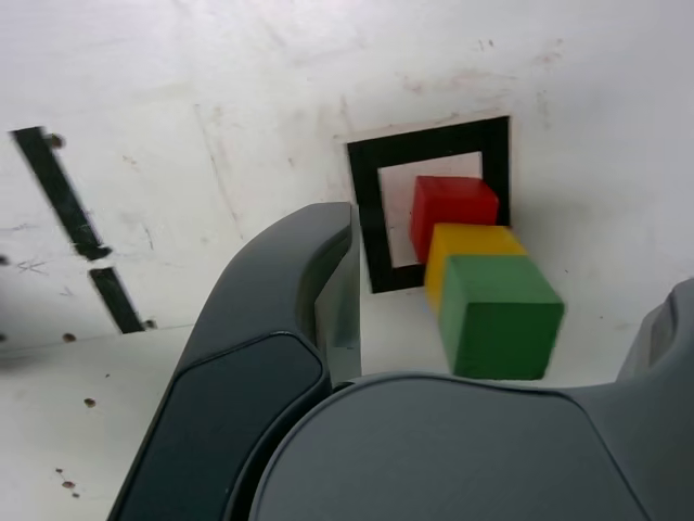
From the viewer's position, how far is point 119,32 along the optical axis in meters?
0.221

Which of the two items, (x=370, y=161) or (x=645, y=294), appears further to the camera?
(x=645, y=294)

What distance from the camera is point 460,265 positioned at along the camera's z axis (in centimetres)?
18.5

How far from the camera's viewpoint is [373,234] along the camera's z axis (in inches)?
10.85

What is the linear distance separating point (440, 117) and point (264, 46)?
0.104m

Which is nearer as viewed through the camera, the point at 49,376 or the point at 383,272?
the point at 383,272

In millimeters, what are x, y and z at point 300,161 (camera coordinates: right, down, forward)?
(-25, -60, 253)

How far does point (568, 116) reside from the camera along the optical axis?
0.238m

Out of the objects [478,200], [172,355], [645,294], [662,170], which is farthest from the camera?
[172,355]

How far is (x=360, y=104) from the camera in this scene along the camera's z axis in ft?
0.778

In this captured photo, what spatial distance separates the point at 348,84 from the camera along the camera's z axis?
0.761 ft

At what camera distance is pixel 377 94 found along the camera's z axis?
0.770ft

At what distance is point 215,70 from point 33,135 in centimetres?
11.9

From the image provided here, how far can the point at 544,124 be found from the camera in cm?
24.0

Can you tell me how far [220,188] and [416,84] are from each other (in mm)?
131

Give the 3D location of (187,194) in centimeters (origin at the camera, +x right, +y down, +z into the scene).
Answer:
(-9.8, -4.1, 26.5)

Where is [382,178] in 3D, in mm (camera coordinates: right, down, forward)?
(23, -50, 257)

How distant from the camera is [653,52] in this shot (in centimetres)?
22.2

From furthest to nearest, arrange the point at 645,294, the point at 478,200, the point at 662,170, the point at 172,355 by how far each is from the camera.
the point at 172,355
the point at 645,294
the point at 662,170
the point at 478,200

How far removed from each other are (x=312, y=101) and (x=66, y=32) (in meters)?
0.134

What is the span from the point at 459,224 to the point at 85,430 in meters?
0.364

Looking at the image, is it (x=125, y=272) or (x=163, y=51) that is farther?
(x=125, y=272)

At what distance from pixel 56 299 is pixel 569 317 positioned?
370mm
